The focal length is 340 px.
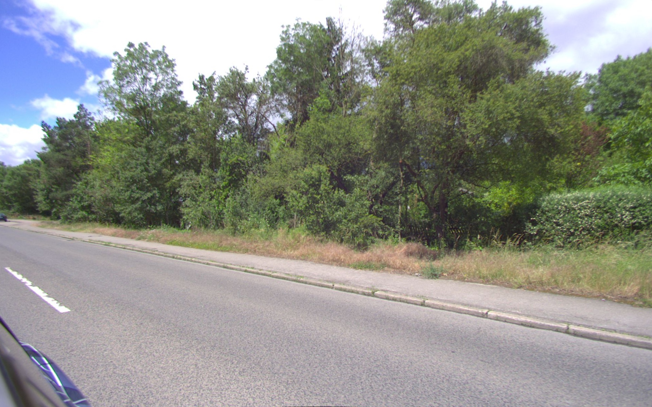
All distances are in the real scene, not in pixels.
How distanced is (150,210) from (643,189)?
2446cm

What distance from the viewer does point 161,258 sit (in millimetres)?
11638

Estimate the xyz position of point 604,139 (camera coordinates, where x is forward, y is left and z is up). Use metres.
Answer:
(11.60, -9.70, 2.09)

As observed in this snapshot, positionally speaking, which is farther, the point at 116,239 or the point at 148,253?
the point at 116,239

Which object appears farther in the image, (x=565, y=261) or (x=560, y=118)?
(x=560, y=118)

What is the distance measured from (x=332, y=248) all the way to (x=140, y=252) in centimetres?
835

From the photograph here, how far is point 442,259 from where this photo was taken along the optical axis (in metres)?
9.37

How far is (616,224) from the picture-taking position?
27.5ft

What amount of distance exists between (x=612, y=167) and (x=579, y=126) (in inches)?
104

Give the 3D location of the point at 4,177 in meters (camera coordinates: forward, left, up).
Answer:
(71.86, 67.15, 5.10)

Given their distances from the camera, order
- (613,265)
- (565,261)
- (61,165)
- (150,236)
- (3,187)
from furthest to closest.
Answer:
(3,187) > (61,165) > (150,236) > (565,261) > (613,265)

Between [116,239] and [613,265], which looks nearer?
[613,265]

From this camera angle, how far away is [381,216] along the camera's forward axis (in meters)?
13.6

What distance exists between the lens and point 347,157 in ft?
55.0

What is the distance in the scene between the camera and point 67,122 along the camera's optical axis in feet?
115

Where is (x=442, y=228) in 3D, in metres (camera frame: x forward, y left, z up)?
(15.91, -5.70, -1.17)

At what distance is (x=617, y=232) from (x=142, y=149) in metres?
26.6

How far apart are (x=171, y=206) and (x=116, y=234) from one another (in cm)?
603

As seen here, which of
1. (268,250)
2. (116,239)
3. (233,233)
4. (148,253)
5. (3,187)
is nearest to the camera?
(268,250)

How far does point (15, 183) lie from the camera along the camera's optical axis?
230 ft

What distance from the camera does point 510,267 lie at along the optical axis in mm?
7272

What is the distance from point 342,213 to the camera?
11629 mm

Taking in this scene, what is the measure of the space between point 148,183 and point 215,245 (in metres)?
12.8
